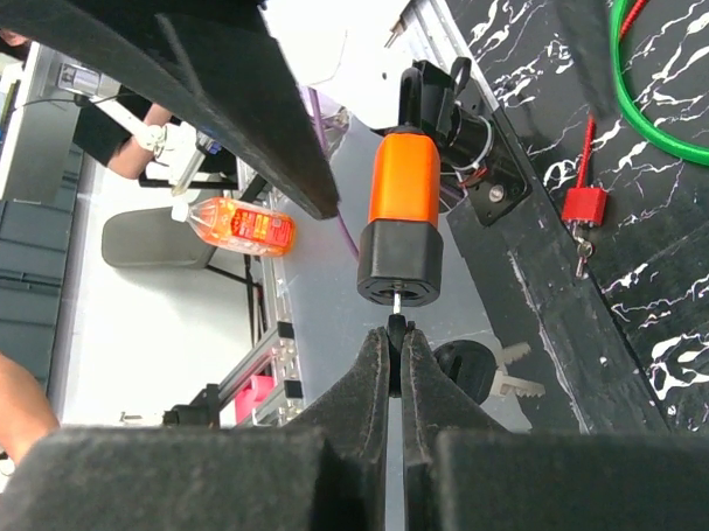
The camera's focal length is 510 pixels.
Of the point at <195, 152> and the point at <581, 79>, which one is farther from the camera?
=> Out of the point at <581, 79> and the point at <195, 152>, the one further from the camera is the point at <195, 152>.
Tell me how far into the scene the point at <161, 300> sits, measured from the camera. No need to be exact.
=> Seen from the camera, the point at <161, 300> lies at a depth of 2.5 metres.
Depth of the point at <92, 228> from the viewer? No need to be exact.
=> From the lens, the point at <92, 228> is about 2.5 metres away.
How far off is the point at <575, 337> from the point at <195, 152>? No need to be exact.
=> The distance of the point at <195, 152> from the point at <575, 337> is about 1.2 metres.
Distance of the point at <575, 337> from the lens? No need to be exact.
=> The distance between the lens and the point at <575, 337> is 0.4 metres.
